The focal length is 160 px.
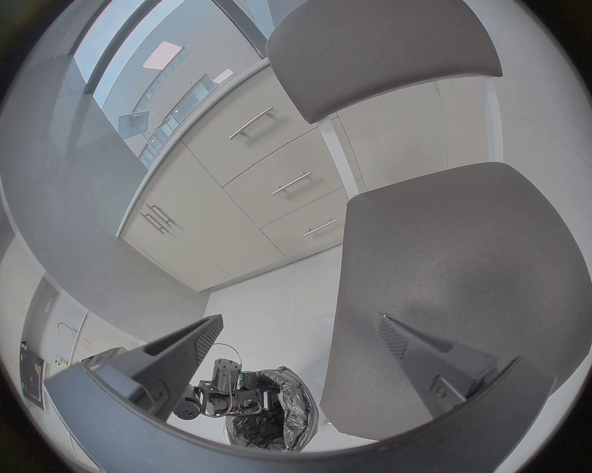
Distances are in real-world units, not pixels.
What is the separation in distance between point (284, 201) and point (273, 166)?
0.445ft

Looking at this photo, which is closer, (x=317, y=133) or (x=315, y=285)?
(x=317, y=133)

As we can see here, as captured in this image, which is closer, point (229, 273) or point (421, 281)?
point (421, 281)

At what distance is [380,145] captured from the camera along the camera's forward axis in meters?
0.436

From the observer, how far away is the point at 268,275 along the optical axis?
94.7 cm

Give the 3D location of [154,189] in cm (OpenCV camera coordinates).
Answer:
(-57.5, -19.4, 50.5)

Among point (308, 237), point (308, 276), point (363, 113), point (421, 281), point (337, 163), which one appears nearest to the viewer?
point (421, 281)

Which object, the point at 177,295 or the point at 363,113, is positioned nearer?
the point at 363,113

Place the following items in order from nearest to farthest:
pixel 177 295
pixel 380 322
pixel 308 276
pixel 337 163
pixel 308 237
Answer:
1. pixel 380 322
2. pixel 337 163
3. pixel 308 237
4. pixel 308 276
5. pixel 177 295

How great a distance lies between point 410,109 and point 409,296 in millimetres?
561

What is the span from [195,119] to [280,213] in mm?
432

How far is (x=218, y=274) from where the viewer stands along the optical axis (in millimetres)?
885

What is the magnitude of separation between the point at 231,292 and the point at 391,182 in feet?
3.617

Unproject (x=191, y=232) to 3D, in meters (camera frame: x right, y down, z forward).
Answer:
(-0.485, -0.021, 0.664)

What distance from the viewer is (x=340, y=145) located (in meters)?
0.269

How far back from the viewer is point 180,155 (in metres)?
0.436

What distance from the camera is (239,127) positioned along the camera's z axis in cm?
39.9

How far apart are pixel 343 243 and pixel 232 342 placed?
84.6 cm

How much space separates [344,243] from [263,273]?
80.8 centimetres

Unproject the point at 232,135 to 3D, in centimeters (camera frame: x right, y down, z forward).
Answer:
(-18.0, -28.9, 39.3)

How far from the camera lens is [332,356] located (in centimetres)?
14.7

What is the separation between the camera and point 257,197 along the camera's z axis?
1.852 feet

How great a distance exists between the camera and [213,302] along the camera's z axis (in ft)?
3.411
